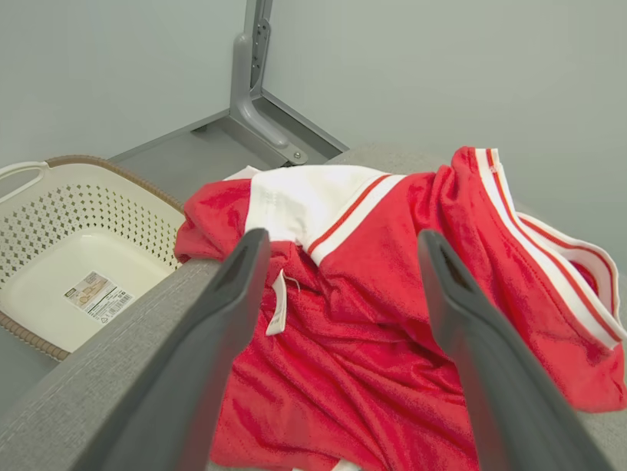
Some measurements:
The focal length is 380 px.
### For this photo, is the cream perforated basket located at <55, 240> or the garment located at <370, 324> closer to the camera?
garment

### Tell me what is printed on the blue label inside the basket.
The label inside the basket is not blue but mostly white and brown, and its print is too small to read clearly.

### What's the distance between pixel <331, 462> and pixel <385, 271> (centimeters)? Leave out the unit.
9.8

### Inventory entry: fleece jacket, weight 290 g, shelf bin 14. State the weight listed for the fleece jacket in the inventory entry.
The listed weight is 290 g.

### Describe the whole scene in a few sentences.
A crumpled red garment with white panels and striped trim lies on a grey fabric surface, between two dark gripper fingers. To the left is a cream perforated basket with a brown rim and a label inside it. Behind them are plain pale grey walls or panels and a grey metal bracket.

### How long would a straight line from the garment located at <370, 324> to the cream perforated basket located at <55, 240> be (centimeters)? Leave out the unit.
60.2

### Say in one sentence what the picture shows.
The picture shows a gripper reaching over a rumpled piece of clothing on a grey surface, with a laundry-style basket off to the left.

